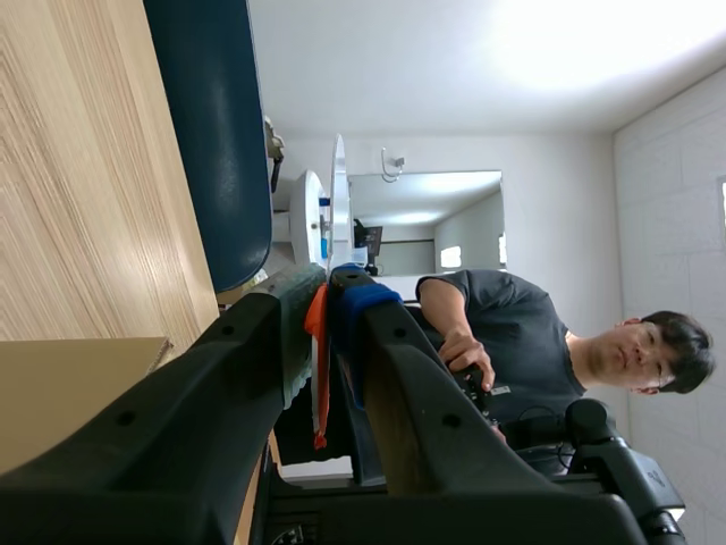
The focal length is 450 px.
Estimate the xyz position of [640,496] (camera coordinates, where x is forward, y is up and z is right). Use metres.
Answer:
(0.784, -0.407, 0.484)

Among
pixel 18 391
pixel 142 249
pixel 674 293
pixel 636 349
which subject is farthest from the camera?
pixel 674 293

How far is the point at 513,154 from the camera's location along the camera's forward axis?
8.760 feet

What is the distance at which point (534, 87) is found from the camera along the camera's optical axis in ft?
6.863

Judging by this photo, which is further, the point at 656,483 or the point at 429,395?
the point at 656,483

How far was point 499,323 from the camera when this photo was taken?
1.092 meters

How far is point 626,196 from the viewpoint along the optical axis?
259.1cm

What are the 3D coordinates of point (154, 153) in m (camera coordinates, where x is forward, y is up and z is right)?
(0.406, 0.107, -0.198)

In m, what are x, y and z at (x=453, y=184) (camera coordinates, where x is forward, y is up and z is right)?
(2.760, 0.530, 0.515)

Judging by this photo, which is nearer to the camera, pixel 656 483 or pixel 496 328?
pixel 656 483

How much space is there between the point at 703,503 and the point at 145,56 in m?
2.906

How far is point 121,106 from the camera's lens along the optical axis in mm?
348

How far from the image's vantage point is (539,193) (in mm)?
2675

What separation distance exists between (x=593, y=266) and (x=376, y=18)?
6.404 ft

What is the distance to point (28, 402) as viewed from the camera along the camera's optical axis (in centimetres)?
15.4

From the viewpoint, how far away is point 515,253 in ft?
8.790

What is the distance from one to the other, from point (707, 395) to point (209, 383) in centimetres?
270.0

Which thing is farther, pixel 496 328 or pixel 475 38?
pixel 475 38

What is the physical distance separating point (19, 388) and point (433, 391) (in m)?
0.165

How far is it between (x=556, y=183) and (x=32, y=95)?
9.162 ft

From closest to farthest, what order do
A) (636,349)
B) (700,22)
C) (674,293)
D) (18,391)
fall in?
1. (18,391)
2. (636,349)
3. (700,22)
4. (674,293)

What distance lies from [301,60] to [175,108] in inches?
58.81

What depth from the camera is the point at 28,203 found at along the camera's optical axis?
0.807 feet
